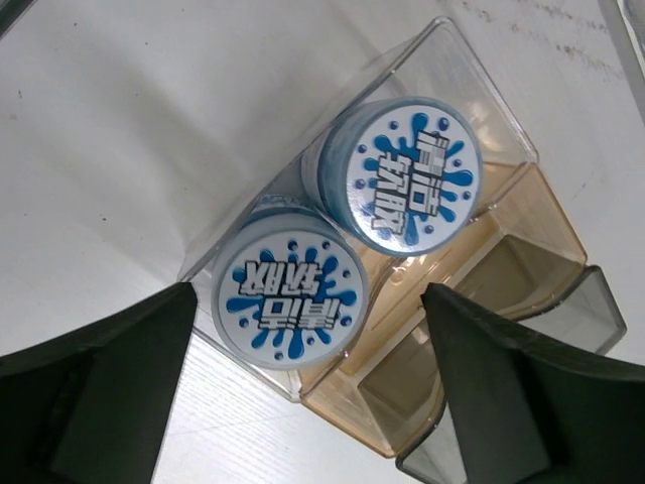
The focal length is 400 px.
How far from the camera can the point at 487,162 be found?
0.818 ft

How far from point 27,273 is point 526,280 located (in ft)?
0.890

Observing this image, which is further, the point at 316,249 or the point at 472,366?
the point at 316,249

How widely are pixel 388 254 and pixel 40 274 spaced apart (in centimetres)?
17.2

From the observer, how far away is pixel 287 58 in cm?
19.5

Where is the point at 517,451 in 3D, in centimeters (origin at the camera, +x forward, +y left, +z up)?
(8.0, -4.0, -4.2)

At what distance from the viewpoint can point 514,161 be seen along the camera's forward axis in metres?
0.256

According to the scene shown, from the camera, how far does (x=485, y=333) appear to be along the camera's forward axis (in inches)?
3.77

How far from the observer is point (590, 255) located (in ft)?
1.018

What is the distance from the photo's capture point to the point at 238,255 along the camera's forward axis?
146mm

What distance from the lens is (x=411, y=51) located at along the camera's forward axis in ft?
0.696

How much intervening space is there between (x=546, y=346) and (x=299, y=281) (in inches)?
3.56

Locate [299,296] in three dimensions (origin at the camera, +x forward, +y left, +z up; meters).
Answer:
(0.156, 0.010, -0.019)

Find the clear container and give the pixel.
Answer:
(443,71)

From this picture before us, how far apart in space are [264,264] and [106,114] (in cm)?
10.8

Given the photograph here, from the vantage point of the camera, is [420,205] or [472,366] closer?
[472,366]

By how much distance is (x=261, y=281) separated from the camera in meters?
0.151

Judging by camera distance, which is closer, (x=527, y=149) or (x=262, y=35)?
(x=262, y=35)
